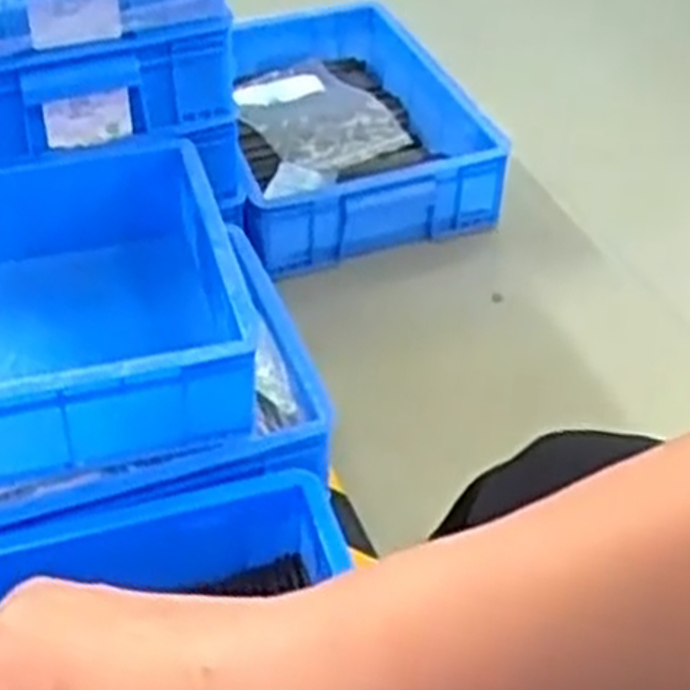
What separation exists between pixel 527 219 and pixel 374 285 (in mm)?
250

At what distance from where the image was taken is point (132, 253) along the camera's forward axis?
115.8cm

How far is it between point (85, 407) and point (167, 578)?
16.8cm

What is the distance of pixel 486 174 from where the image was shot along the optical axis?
132.4 cm

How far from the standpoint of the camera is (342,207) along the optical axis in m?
1.29

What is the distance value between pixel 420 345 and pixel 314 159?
340 millimetres

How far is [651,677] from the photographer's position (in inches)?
13.37

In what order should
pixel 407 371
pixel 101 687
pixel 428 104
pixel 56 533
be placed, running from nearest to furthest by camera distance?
pixel 101 687
pixel 56 533
pixel 407 371
pixel 428 104

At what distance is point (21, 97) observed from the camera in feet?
3.49

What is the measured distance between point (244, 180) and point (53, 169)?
0.22m

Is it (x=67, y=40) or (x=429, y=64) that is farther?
(x=429, y=64)

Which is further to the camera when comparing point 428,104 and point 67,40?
point 428,104

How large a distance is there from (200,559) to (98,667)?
709 millimetres

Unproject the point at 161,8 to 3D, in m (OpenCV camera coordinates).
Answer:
(-0.178, -0.326, 1.084)

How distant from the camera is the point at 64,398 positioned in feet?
2.86

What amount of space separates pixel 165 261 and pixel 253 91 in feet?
1.78

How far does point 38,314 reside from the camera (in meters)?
1.14

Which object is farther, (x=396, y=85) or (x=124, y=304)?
(x=396, y=85)

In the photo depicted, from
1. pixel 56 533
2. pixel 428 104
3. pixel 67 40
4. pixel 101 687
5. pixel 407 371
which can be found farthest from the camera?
pixel 428 104

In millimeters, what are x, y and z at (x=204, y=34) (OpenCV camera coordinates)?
(-138, -307, 1108)

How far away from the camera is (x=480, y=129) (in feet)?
4.70

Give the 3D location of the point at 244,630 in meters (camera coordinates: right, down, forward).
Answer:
(-0.024, 0.068, 0.282)

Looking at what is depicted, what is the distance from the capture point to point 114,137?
3.795 feet
